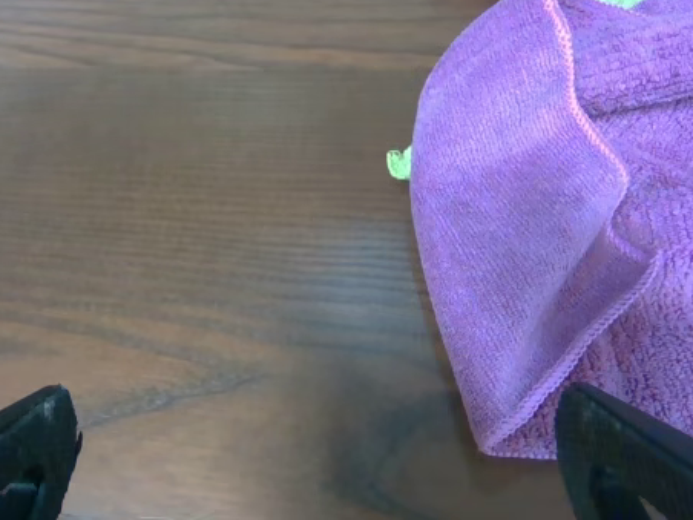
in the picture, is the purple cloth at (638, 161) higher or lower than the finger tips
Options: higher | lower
higher
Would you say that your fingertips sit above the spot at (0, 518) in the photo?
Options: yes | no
yes
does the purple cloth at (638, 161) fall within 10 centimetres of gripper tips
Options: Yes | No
No
